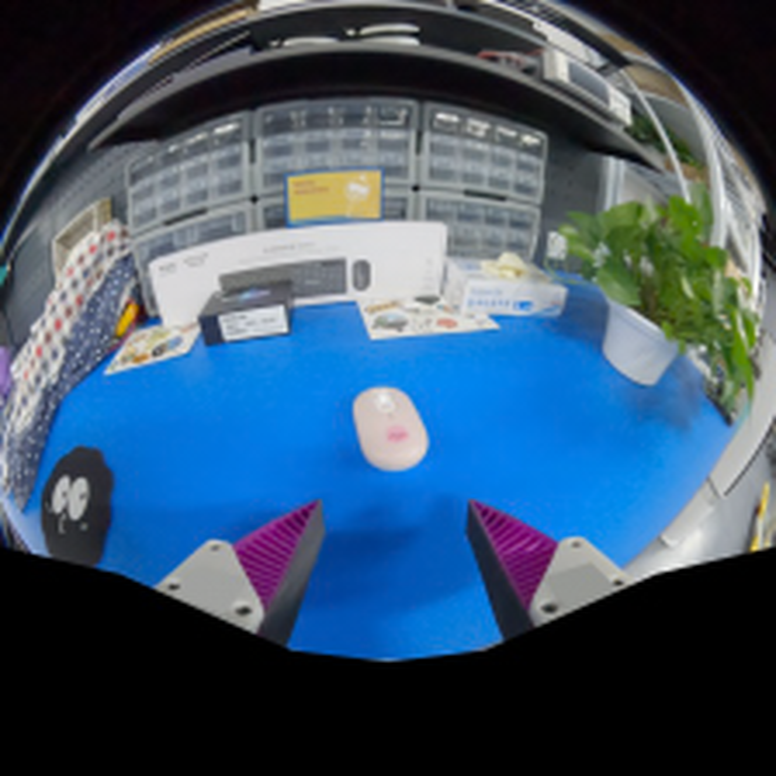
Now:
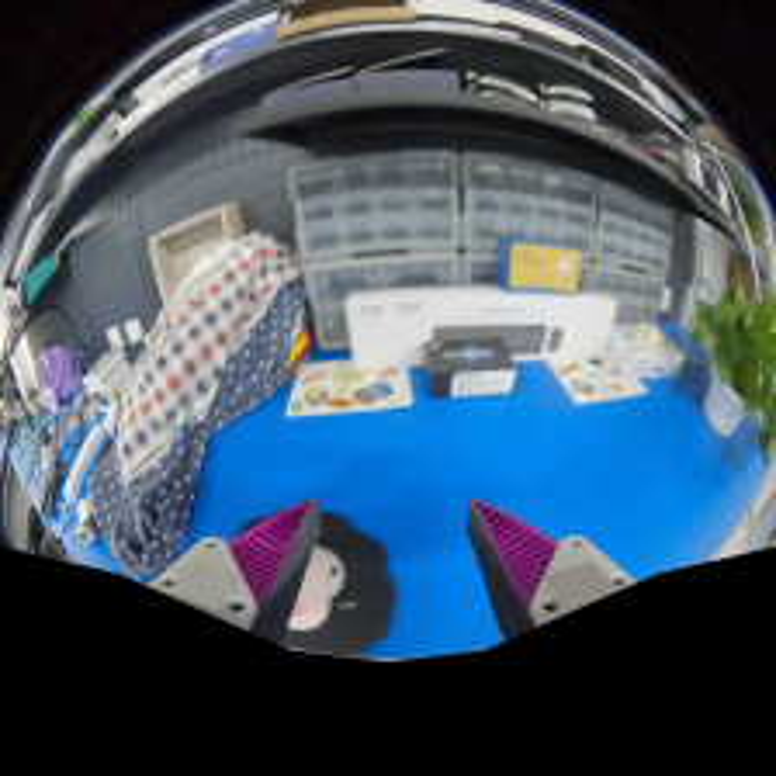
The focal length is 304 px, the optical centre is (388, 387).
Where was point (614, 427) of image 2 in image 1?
[418, 363]
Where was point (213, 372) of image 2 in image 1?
[61, 340]
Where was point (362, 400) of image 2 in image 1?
[155, 353]
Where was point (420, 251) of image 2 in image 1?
[217, 207]
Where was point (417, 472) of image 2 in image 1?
[160, 412]
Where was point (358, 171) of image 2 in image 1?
[170, 149]
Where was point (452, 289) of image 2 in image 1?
[241, 236]
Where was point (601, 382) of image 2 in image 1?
[422, 318]
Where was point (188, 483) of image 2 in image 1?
[40, 432]
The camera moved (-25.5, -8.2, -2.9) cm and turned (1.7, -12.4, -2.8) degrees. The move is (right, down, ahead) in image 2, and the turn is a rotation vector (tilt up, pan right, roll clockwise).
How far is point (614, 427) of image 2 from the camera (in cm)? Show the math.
Same point in image 1: (418, 363)
Lens distortion: too large to triangulate
Depth by eye ≈ 39.4 cm
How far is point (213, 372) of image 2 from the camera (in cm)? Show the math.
Same point in image 1: (61, 340)
Lens distortion: too large to triangulate
Depth by eye ≈ 43.6 cm
